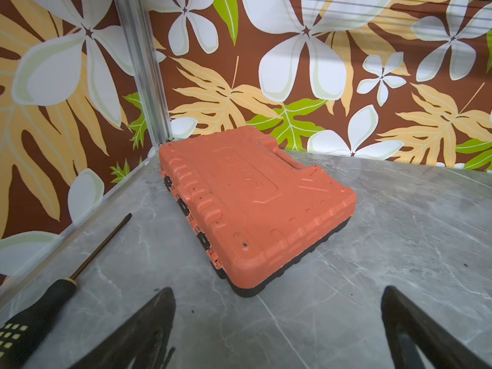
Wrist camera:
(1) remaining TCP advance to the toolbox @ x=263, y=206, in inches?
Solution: 5.5
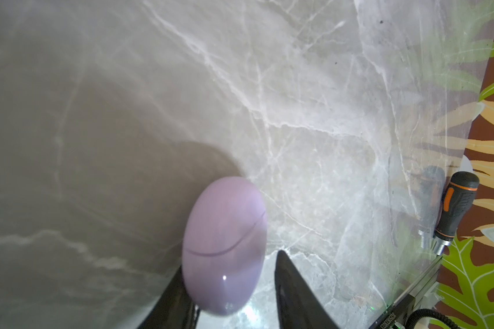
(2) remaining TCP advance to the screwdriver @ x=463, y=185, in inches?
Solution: 8.2
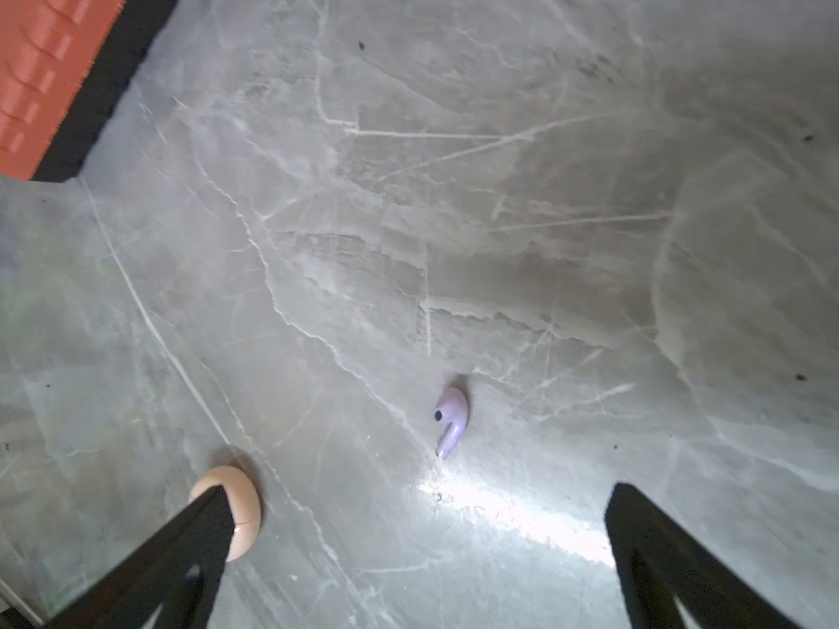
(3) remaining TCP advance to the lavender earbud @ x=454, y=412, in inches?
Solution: 2.5
